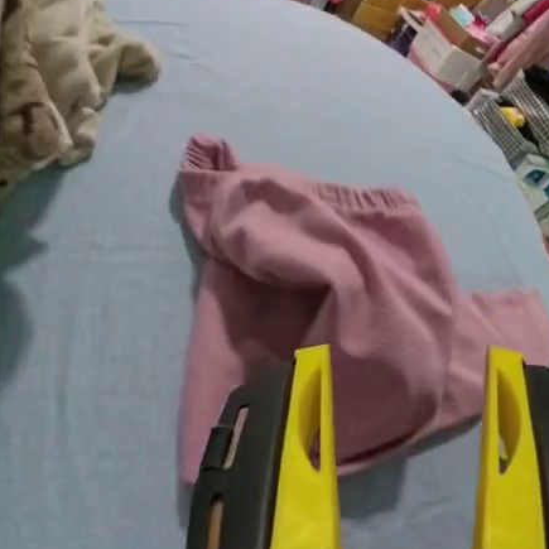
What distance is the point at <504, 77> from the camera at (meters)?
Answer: 1.644
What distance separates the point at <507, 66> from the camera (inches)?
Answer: 62.9
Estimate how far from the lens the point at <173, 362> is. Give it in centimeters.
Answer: 29.1
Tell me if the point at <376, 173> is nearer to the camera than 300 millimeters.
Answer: no
